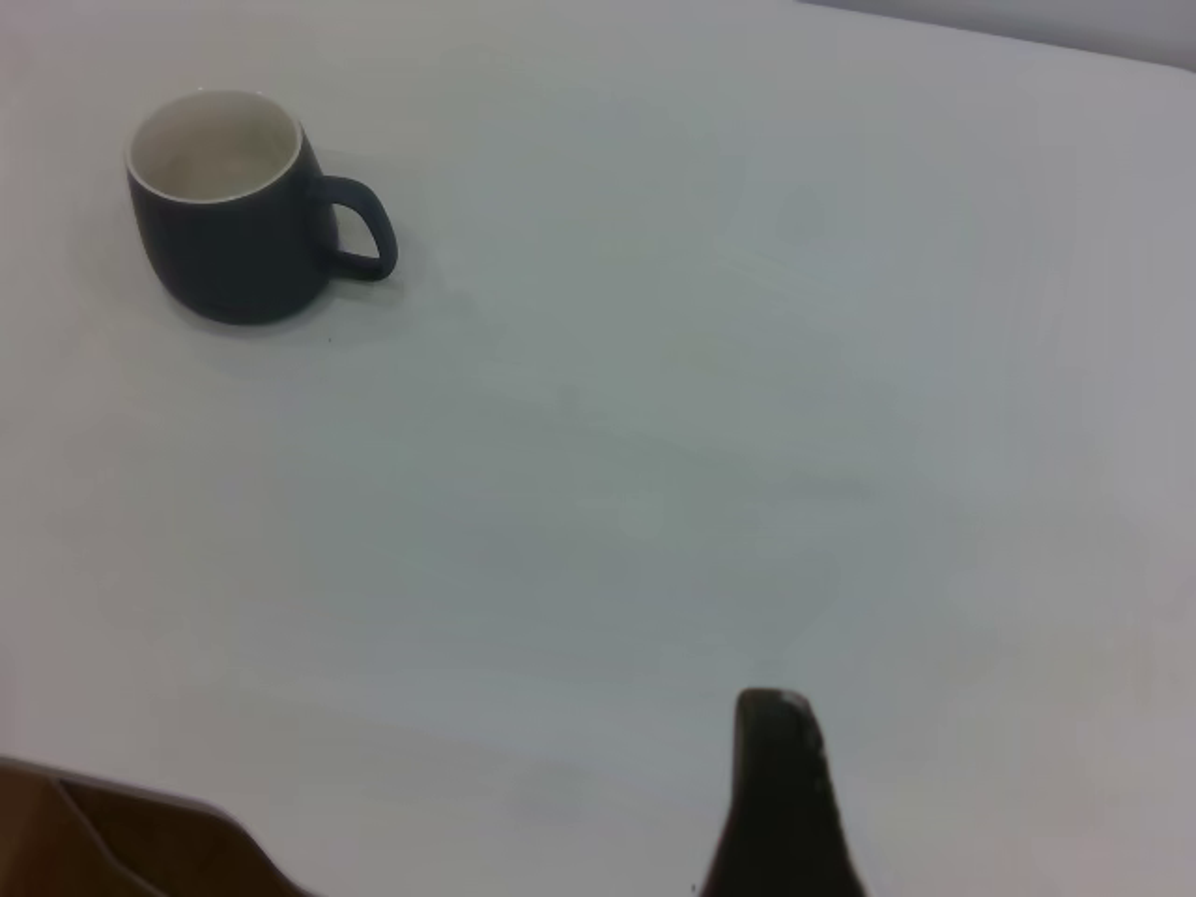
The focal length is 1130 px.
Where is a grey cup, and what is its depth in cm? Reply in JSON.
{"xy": [234, 208], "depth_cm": 51.8}
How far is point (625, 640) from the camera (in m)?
0.502
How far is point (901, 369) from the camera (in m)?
0.583
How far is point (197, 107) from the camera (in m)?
0.527
